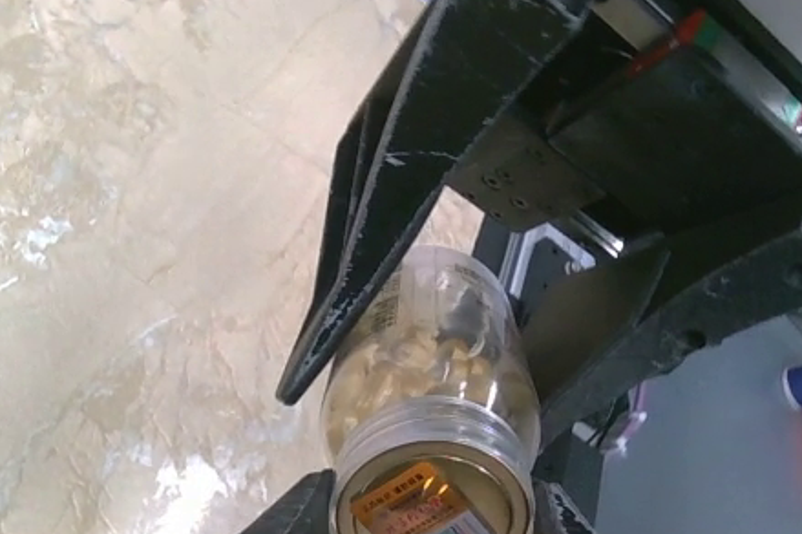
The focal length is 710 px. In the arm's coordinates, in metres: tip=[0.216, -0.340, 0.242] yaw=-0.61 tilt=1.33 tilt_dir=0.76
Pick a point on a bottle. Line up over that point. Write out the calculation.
Bottle: at (430, 405)
Spot straight below the gripper: (432, 491)
Gap right in the picture ≈ -0.010 m
Gap up in the picture ≈ 0.014 m
Picture right, in the arm's axes = (cos(yaw), sin(yaw)) = (cos(-0.61), sin(-0.61)) = (0.820, -0.573)
Picture up, in the arm's axes = (-sin(yaw), cos(yaw)) = (0.573, 0.820)
Move = gap right × picture right + gap up × picture up = -0.010 × (0.820, -0.573) + 0.014 × (0.573, 0.820) = (0.000, 0.017) m
New position = tip + move = (0.216, -0.340) + (0.000, 0.017) = (0.216, -0.323) m
Distance to move = √(0.000² + 0.017²) = 0.017 m
Already lined up (within 0.02 m)? 0.017 < 0.02, so yes
